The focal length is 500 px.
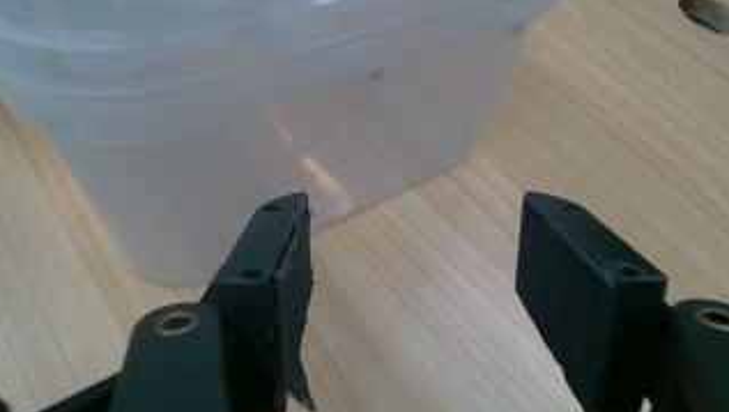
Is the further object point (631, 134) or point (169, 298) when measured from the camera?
point (631, 134)

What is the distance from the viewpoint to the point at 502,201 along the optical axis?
0.234 meters

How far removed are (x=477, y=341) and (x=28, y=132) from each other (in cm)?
21.2

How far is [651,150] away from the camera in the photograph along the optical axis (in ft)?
0.881

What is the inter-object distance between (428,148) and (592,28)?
0.193m

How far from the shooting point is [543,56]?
0.302 meters

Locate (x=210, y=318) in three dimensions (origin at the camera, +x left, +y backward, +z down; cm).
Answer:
(2.1, -6.9, 1.5)

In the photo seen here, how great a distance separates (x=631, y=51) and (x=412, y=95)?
0.721 feet

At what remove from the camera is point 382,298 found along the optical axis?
0.655 feet

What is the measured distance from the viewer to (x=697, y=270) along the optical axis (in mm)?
228

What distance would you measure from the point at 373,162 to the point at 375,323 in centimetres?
6.2

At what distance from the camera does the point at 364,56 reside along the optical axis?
0.471 feet

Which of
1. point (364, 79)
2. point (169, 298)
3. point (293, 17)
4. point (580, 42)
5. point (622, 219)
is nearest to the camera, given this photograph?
point (293, 17)

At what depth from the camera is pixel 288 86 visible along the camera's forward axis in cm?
13.5

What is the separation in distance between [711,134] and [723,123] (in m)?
0.017

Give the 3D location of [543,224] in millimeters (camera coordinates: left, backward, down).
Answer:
(-32, -89, 3)

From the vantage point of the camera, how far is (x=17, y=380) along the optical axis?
0.165 metres

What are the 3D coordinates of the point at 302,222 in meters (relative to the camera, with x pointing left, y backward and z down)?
(0.012, -0.095, 0.003)

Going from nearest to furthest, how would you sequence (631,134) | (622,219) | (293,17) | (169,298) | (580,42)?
1. (293,17)
2. (169,298)
3. (622,219)
4. (631,134)
5. (580,42)

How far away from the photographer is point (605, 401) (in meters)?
0.075

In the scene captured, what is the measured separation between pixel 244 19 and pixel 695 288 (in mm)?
222

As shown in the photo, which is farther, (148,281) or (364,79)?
(148,281)

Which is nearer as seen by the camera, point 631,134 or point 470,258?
point 470,258
